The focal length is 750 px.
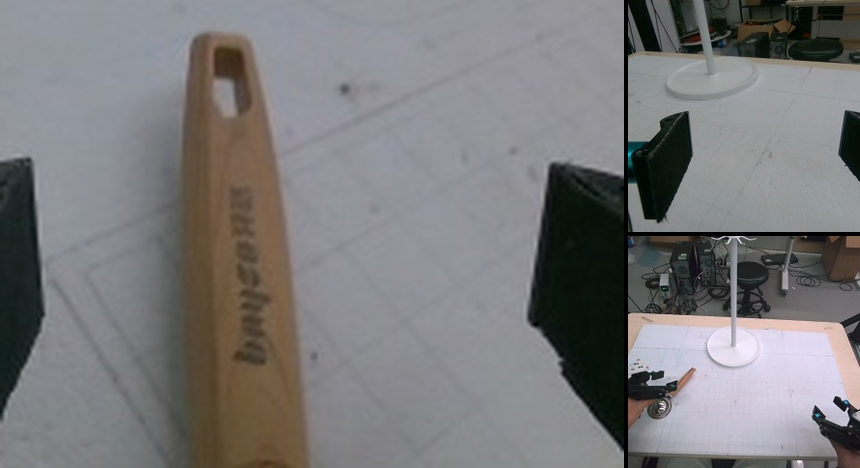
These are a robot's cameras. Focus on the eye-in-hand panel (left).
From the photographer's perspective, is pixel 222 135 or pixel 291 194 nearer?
pixel 222 135

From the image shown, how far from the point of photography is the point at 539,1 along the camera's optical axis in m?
0.285

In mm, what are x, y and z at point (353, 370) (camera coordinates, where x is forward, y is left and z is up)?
(173, -9, -30)

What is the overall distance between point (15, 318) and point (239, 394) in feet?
0.198

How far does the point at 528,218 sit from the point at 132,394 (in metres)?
0.121

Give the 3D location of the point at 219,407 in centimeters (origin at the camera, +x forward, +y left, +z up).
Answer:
(14.2, 1.8, -3.2)

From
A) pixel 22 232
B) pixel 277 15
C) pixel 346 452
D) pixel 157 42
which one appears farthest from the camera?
pixel 277 15

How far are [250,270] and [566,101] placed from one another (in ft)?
0.478

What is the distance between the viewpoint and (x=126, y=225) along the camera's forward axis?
0.582 ft

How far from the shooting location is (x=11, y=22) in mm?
205

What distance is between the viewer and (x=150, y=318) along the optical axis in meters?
0.166

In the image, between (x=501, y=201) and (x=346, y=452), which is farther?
(x=501, y=201)

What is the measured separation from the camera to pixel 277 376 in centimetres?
14.7

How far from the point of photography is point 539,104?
24.8 centimetres

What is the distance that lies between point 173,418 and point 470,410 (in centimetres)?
6.7

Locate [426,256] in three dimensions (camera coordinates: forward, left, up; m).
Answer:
(0.198, -0.028, -0.005)

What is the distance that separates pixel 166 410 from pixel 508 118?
14.4cm

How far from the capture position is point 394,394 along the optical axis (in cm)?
17.3

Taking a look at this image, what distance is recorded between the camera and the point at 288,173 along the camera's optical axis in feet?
0.661

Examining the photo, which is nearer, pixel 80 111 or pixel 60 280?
pixel 60 280

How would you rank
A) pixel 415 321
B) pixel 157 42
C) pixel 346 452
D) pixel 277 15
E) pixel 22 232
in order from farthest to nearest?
1. pixel 277 15
2. pixel 157 42
3. pixel 415 321
4. pixel 346 452
5. pixel 22 232

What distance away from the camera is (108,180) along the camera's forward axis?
0.183 meters
